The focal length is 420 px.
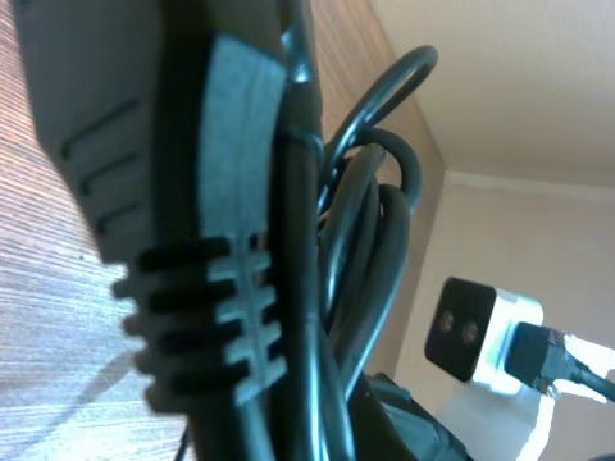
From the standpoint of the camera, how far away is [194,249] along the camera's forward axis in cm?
4.7

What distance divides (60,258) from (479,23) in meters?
0.499

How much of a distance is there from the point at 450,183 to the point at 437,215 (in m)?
0.077

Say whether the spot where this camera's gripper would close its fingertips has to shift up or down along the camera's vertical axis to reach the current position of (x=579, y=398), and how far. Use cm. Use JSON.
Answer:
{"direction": "down", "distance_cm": 25.3}

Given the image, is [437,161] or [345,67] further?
[437,161]

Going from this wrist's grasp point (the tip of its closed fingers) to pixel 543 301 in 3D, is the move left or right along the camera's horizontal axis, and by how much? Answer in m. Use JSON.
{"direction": "right", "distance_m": 0.434}

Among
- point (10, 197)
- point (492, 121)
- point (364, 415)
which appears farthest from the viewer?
point (492, 121)

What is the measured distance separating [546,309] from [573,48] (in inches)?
18.30

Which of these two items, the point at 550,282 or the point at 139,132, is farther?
the point at 550,282

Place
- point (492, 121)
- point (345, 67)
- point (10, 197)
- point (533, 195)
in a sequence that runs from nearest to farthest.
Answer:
point (10, 197)
point (345, 67)
point (492, 121)
point (533, 195)

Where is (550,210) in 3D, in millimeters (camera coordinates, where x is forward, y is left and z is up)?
(789, -473, 39)

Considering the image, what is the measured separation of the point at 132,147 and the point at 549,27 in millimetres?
552

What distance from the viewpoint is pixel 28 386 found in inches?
9.58

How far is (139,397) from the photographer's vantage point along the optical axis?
0.311 m

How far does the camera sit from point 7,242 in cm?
22.2

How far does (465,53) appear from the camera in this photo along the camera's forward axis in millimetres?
541

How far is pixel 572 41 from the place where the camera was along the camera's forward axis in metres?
0.468

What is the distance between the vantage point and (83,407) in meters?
0.275

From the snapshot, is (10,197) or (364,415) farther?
(10,197)

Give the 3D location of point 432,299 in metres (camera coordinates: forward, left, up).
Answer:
(0.846, -0.257, -0.141)

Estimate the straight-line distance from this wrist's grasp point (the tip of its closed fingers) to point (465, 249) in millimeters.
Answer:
815

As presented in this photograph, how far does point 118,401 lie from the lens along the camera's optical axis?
297 mm

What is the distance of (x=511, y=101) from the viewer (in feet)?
1.993

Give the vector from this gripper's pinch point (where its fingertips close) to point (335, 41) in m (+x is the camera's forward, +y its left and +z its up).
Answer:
(0.359, -0.028, 0.241)

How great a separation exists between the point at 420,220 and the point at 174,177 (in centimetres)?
80.5

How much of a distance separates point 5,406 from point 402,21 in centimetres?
54.7

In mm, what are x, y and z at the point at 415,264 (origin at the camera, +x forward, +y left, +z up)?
(832, -219, -69)
